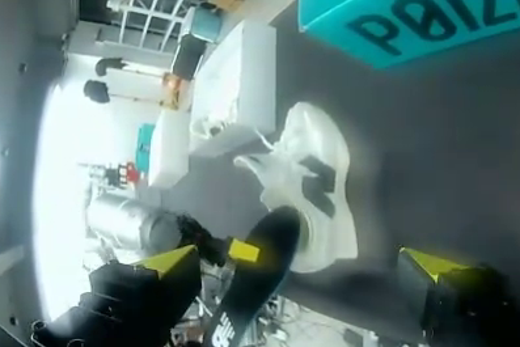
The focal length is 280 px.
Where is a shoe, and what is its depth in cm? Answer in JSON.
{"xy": [303, 172], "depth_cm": 41.0}
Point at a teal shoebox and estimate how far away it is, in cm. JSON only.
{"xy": [417, 12], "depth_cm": 25.4}
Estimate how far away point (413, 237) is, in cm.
33.6
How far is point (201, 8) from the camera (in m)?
3.44
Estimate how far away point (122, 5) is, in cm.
298.7
